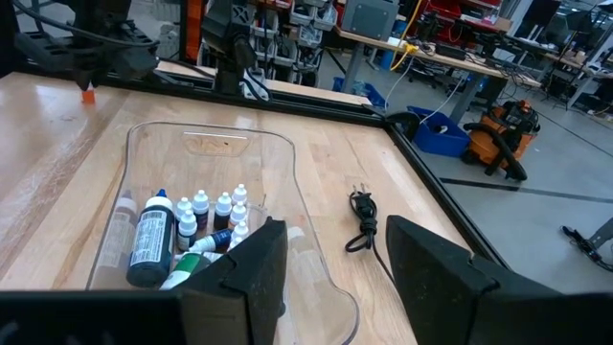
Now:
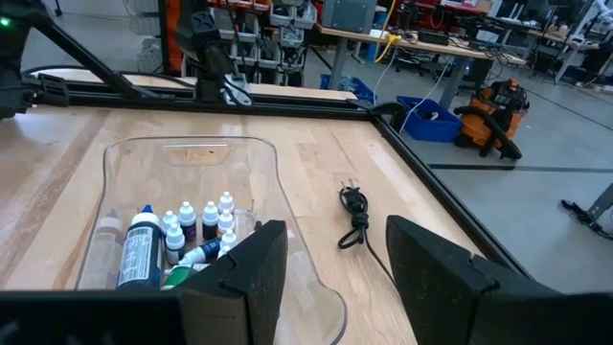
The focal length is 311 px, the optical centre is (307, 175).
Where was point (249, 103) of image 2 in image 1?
[267, 98]
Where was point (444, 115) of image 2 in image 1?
[454, 130]
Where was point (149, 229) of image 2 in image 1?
[163, 213]
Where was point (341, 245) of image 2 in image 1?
[348, 249]
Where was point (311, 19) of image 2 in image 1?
[331, 21]
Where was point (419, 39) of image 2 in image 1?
[435, 52]
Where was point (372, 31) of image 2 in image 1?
[390, 38]
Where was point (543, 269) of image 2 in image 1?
hidden
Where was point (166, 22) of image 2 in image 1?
[186, 10]
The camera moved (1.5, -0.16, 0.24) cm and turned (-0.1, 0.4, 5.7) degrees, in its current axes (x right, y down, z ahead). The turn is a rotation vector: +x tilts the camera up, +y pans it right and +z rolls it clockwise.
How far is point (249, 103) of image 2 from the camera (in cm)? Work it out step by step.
Match in image 1: (267, 98)
Lens distortion: small
Corrected for the turn = (267, 98) rotated by (0.1, -0.4, -5.7) degrees = (257, 102)
Shift in x = 257 − 249 = 8 px, too small to triangulate
Depth ≈ 63.4 cm
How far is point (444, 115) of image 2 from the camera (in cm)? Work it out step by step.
Match in image 1: (454, 130)
Lens distortion: small
Corrected for the turn = (454, 130) rotated by (0.1, -0.4, -5.7) degrees = (446, 115)
Shift in x = 446 − 444 = 2 px, too small to triangulate
Depth ≈ 277.4 cm
